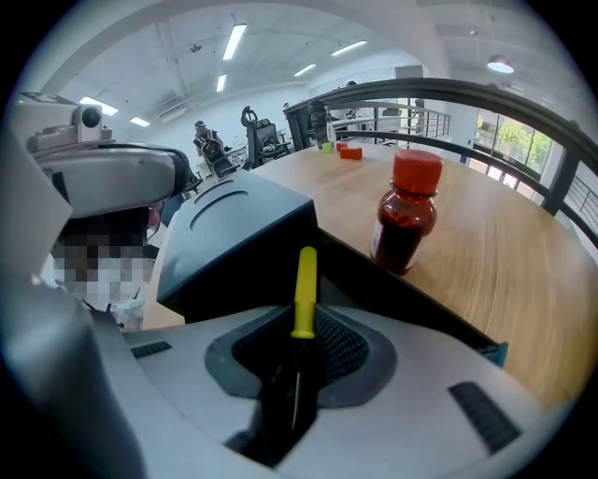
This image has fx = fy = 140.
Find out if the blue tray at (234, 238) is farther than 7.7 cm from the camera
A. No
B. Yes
B.
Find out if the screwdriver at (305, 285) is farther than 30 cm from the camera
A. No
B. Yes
A.
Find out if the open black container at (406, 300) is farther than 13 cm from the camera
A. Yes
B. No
B.
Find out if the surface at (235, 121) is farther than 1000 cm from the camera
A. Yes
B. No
B.
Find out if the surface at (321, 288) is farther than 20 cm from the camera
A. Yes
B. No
B.
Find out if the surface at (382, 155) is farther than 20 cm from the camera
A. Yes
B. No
A.
